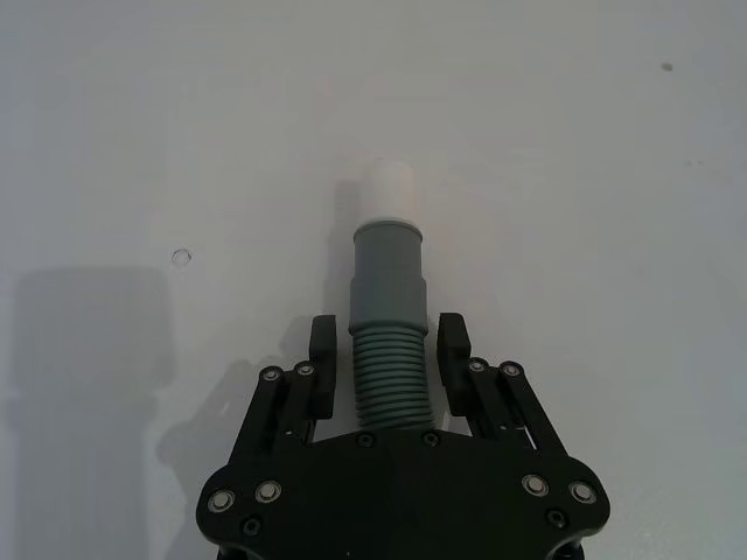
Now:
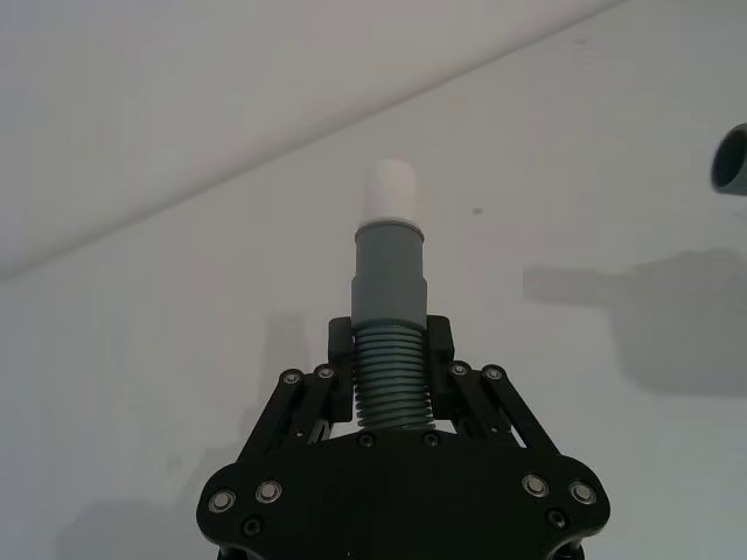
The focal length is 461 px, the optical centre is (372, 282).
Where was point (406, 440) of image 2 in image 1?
on the gripper
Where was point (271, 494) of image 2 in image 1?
on the gripper
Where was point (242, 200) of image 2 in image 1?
out of view
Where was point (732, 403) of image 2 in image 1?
out of view
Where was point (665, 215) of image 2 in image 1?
out of view
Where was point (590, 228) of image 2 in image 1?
out of view
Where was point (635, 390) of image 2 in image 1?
out of view
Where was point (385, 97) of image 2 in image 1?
out of view
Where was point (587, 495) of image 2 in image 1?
on the gripper
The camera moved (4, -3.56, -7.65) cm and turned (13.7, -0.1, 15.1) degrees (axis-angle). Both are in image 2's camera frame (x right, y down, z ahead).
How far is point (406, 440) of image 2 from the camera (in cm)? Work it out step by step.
Match in image 1: it moves with the camera, so can't triangulate
Estimated depth ~ 11.3 cm
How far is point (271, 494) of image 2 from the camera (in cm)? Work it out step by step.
Match in image 1: it moves with the camera, so can't triangulate
Estimated depth ~ 9.9 cm
